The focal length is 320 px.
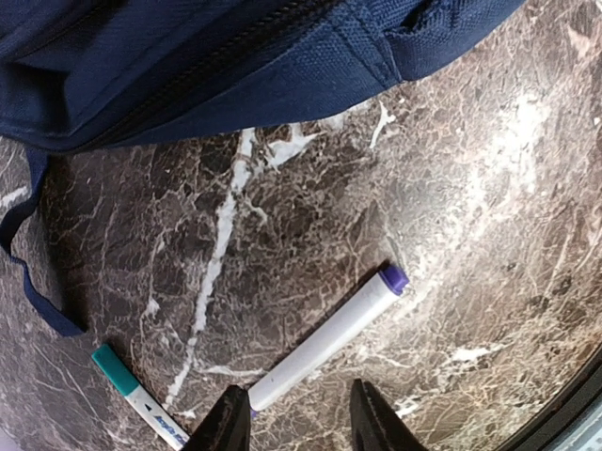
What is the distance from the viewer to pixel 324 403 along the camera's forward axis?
14.3 centimetres

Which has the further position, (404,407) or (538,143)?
(404,407)

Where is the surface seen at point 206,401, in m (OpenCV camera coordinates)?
(-0.047, 0.094, 0.153)

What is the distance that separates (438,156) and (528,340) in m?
0.10

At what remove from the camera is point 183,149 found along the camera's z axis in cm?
12.2

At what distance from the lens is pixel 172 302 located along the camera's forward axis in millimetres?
139

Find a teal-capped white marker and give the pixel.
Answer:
[141,400]

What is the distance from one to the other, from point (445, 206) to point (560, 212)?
0.192 feet

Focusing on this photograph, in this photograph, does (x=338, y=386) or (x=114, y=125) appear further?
(x=338, y=386)

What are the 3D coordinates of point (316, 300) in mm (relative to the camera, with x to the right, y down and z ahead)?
(10, 30, 130)

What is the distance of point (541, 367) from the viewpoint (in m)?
0.12

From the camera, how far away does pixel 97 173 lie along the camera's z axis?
0.425 feet

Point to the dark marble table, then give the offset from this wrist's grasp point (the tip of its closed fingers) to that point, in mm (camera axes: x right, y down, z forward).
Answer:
[489, 216], offset (76, -58, 20)

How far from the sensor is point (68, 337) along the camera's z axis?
0.16m

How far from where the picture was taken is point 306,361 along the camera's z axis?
0.13 metres

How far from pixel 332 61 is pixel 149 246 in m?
0.11

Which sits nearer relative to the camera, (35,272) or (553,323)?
(553,323)

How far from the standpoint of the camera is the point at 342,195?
0.12 m
